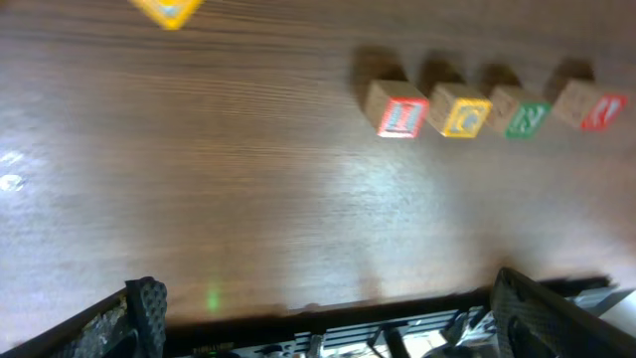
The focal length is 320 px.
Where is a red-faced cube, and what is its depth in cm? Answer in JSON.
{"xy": [588, 105], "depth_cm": 26.0}
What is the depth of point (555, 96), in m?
0.280
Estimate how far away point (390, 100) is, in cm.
20.9
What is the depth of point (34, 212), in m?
0.232
